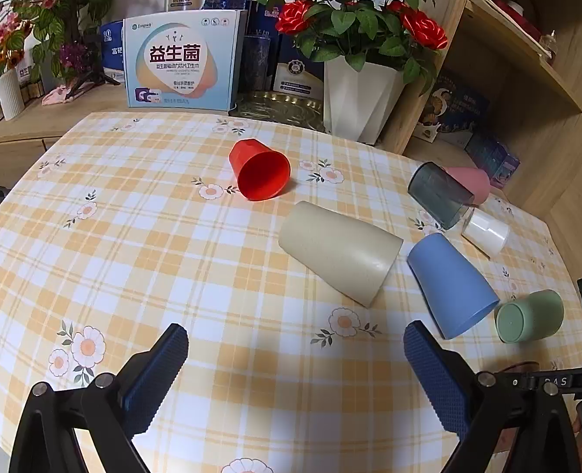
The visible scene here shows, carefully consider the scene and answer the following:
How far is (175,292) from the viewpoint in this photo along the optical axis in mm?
229

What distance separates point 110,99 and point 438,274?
0.861 metres

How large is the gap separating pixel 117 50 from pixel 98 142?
0.508 metres

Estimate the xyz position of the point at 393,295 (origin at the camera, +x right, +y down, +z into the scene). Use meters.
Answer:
(0.112, 0.064, 0.272)

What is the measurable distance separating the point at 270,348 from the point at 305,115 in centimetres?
53.9

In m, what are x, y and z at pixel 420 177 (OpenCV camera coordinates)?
(0.200, -0.092, 0.372)

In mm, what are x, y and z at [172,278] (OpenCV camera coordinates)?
(-114, 39, 238)

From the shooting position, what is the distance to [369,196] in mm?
381

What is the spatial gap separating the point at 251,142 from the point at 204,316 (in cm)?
21.5

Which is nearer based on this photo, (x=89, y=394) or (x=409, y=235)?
(x=89, y=394)

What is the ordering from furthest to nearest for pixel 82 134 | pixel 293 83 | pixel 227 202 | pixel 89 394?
pixel 293 83
pixel 82 134
pixel 227 202
pixel 89 394

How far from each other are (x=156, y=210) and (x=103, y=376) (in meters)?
0.260

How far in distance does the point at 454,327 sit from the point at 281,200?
0.815ft

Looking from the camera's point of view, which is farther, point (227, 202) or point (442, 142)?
point (442, 142)

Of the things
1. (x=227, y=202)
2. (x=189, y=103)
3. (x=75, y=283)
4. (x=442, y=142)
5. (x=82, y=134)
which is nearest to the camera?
(x=75, y=283)

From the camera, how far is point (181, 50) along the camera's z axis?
431 millimetres

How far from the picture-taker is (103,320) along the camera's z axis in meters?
0.193

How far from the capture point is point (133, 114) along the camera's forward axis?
0.443 m

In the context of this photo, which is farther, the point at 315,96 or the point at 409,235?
the point at 315,96

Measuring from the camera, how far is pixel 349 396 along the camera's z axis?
0.639 ft

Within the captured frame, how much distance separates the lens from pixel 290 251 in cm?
26.3

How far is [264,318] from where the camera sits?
23.2 cm

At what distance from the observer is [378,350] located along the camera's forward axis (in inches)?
8.94
